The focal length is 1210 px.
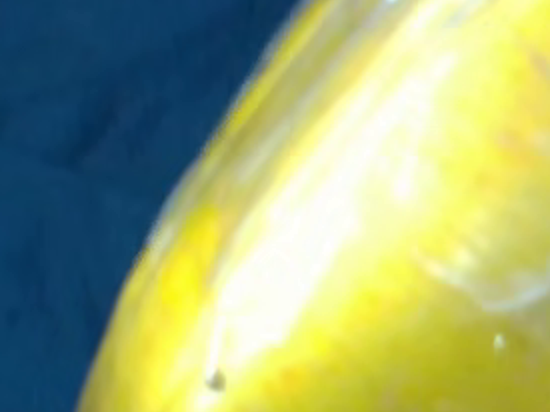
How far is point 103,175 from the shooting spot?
0.300 meters

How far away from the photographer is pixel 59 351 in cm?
30.1

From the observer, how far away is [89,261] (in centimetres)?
30.0

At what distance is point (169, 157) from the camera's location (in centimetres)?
30.0

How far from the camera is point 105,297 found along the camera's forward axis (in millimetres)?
300

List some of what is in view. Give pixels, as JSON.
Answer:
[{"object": "banana", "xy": [401, 295]}]

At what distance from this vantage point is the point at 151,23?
29.8 cm
